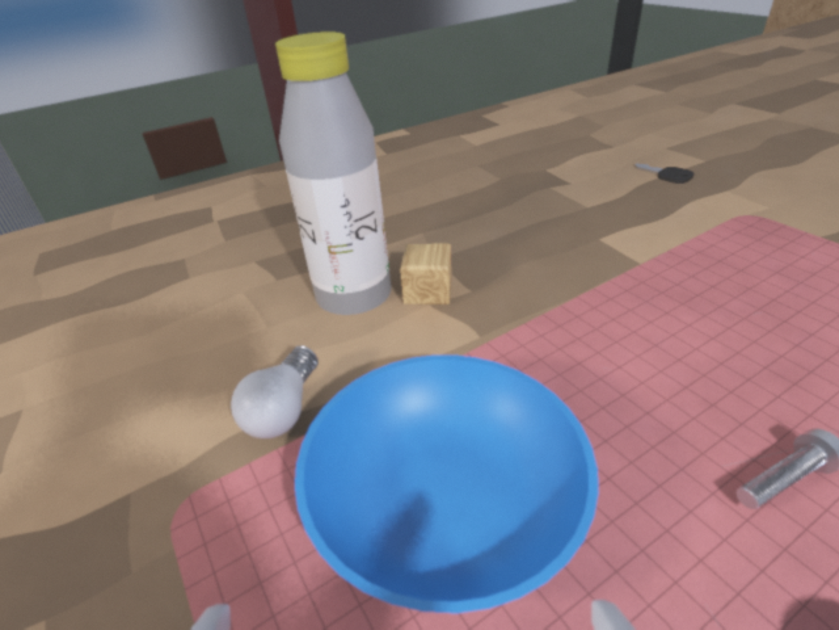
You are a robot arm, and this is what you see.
Prompt: The bulb is the target. How far do I shift sideways and vertically to align in millimetres? A rough figure will do.
Response: 54 mm left, then 15 mm up

Prompt: Approach-axis distance from fingertips to the bottle, please. Report lengths in millimetres. A rough figure will do.
Response: 153 mm

Prompt: Exercise: find the lateral displacement from the fingertips to the bottle. Report lengths in millimetres. A rough figure will do.
Response: 34 mm left

Prompt: Estimate the straight-line distance from the gripper tips to the key. Report lengths in millimetres. A rough figure will do.
Response: 390 mm

Prompt: Is the gripper lined up with the bowl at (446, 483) to within 40 mm? Write 1 for yes and 0 for no.
Response: 1

Prompt: depth from camera for the surface at (21, 361)
Report lengths in millimetres. A rough figure will do.
Response: 282 mm

